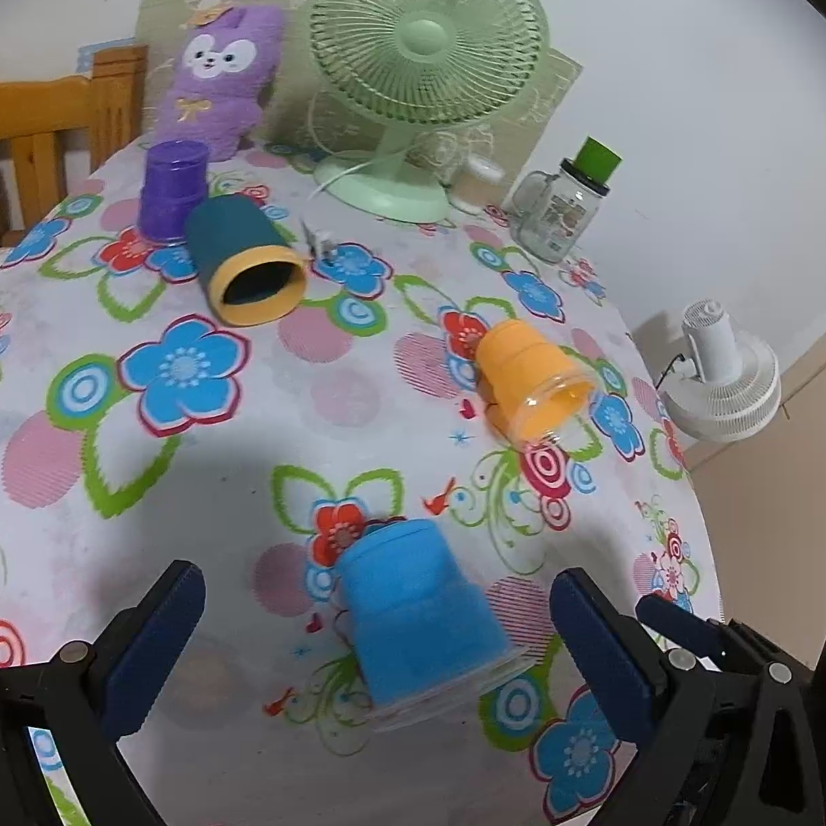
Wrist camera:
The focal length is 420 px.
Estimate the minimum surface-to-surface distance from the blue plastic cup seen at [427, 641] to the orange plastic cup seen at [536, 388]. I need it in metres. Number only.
0.116
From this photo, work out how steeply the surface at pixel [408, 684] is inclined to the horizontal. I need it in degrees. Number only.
50
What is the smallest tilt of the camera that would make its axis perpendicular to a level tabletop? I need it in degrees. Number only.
42
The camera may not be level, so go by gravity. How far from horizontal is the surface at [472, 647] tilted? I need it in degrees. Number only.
31
